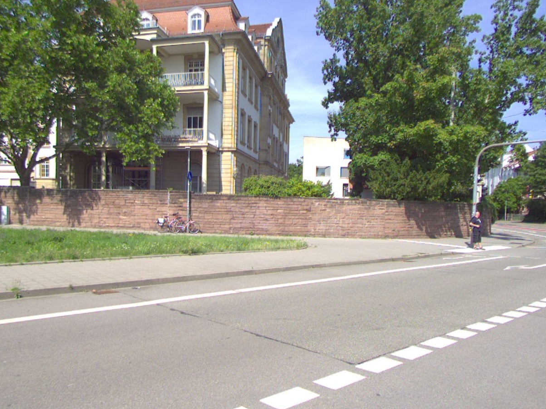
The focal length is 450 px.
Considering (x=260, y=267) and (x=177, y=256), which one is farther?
(x=177, y=256)

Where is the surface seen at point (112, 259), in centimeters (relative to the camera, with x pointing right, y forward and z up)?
(-434, 1178, -144)

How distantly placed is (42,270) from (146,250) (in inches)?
145

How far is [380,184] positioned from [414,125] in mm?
5408

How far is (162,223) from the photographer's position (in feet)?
79.7

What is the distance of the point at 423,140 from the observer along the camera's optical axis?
28.6m

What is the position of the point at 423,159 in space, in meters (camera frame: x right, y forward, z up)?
(9.04, 28.83, 2.61)

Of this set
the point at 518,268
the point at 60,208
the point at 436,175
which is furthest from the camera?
the point at 436,175

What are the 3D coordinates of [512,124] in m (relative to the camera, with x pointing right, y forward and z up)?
(14.32, 29.48, 4.64)

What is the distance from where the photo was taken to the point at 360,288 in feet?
32.1

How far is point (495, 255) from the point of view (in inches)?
778

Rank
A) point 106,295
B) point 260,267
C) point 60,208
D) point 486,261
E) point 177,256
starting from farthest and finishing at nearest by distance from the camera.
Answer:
point 60,208 > point 486,261 > point 177,256 > point 260,267 > point 106,295

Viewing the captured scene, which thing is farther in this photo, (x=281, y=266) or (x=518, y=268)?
(x=518, y=268)

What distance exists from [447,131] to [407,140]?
2.78 metres

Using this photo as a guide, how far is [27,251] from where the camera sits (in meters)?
11.7

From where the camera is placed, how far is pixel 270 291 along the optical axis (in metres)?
8.99

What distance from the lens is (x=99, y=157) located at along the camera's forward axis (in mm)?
36877

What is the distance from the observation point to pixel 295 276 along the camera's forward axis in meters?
11.6

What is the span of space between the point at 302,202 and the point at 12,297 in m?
19.7

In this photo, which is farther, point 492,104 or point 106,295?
point 492,104

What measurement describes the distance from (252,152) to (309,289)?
3676 centimetres

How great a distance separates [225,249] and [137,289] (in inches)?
259

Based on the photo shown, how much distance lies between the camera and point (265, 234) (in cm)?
2198
